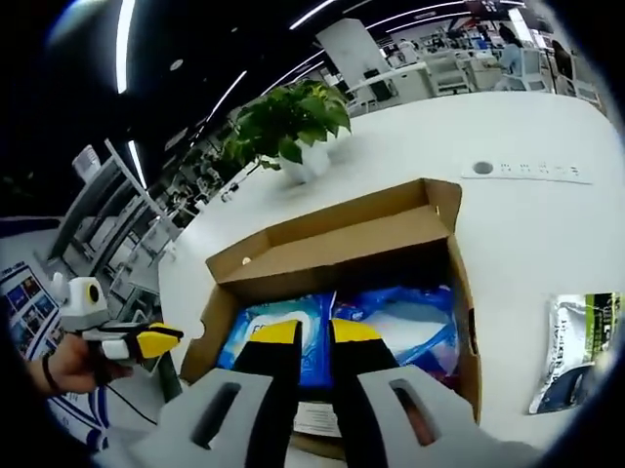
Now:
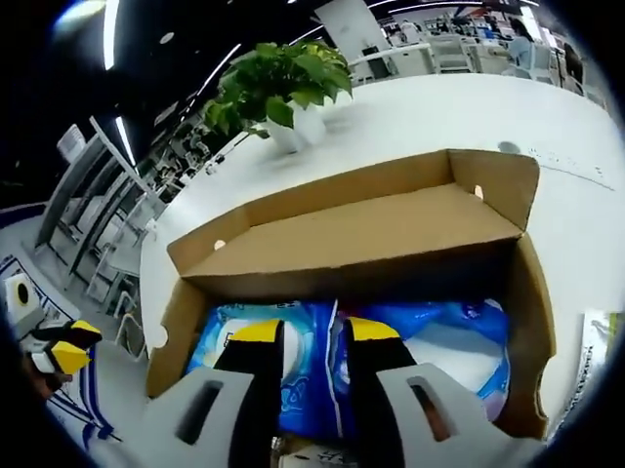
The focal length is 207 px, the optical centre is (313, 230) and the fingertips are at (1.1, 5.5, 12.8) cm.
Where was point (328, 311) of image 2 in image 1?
[329, 300]
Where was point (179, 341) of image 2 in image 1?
[213, 335]
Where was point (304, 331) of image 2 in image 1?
[314, 317]
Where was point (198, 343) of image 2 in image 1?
[229, 337]
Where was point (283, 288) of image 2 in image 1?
[299, 286]
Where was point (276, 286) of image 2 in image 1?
[294, 284]
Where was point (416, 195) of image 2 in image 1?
[396, 216]
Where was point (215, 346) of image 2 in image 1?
[243, 339]
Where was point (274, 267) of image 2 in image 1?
[293, 271]
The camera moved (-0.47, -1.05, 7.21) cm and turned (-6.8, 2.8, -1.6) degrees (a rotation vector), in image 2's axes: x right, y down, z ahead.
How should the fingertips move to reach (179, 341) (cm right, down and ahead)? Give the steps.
In image 1: (213, 335)
Lens distortion: too large to triangulate
Depth ≈ 16.3 cm
Right of the camera ≈ -14.5 cm
Down from the camera ≈ 12.0 cm
From the fingertips = (right, down, depth) − fingertips = (-14.5, 12.0, 16.3) − (1.1, 5.5, 12.8) = (-15.6, 6.5, 3.5) cm
Would the fingertips close on that exact spot? no
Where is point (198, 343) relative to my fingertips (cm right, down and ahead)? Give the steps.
In image 1: (229, 337)
Lens distortion: too large to triangulate
Depth ≈ 17.9 cm
Right of the camera ≈ -12.8 cm
Down from the camera ≈ 12.7 cm
From the fingertips = (right, down, depth) − fingertips = (-12.8, 12.7, 17.9) − (1.1, 5.5, 12.8) = (-13.9, 7.2, 5.1) cm
Would the fingertips close on that exact spot? no
